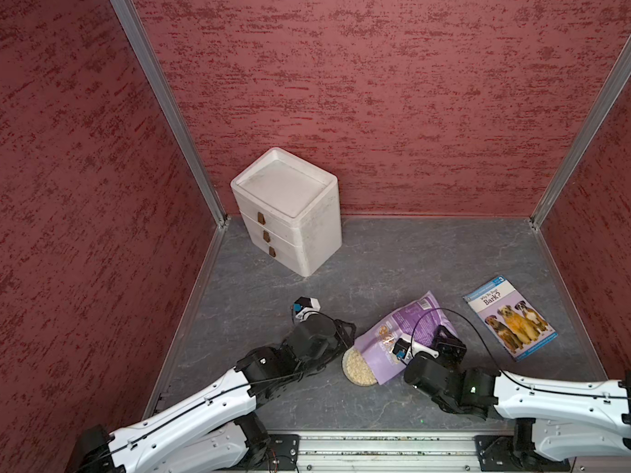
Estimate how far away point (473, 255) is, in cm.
113.3
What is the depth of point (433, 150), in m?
1.047
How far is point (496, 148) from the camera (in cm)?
104.5
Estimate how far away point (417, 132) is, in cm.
100.0
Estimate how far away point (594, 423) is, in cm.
47.4
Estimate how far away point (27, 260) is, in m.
0.551
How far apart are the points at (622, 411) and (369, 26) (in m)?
0.875
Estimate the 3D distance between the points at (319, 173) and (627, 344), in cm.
93.5
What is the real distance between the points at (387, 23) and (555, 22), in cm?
39.4
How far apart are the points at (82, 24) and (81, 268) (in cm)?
48.5
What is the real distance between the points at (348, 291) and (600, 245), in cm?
74.1
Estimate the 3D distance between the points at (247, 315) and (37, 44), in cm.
71.5
